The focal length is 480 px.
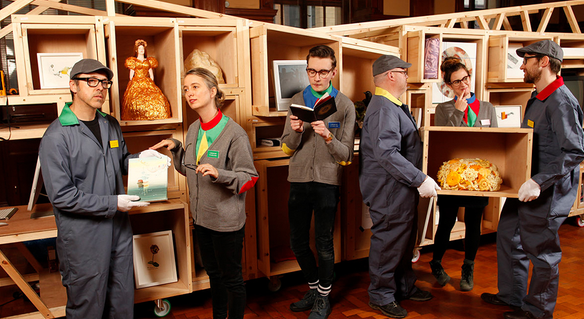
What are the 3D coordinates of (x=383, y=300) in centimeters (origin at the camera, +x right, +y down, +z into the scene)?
(62, 95, 329)

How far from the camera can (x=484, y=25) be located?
16.2 feet

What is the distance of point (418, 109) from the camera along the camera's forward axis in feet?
14.7

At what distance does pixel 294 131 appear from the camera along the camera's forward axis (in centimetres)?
306

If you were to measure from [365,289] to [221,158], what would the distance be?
72.5 inches

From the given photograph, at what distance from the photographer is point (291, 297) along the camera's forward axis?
3638 mm

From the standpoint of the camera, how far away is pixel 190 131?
107 inches

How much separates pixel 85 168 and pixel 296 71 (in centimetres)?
179

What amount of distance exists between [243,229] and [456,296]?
1851 millimetres

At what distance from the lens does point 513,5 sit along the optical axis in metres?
9.88

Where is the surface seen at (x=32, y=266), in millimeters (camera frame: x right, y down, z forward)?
(-2114, 874, 3812)

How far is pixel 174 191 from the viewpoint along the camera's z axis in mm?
3419

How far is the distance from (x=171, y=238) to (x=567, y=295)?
2.94 meters

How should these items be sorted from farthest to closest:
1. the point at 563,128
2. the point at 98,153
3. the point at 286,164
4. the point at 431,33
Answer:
1. the point at 431,33
2. the point at 286,164
3. the point at 563,128
4. the point at 98,153

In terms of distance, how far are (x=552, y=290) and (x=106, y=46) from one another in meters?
3.31

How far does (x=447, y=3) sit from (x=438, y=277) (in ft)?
21.6

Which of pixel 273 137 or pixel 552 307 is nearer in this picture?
pixel 552 307

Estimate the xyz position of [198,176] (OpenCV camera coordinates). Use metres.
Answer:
(-0.53, 0.09, 2.66)

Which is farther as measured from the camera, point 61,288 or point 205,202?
point 61,288

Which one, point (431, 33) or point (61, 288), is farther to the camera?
point (431, 33)

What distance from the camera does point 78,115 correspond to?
2.46m

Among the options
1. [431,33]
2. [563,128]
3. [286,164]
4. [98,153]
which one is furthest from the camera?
[431,33]

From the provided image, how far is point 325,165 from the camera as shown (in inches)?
121
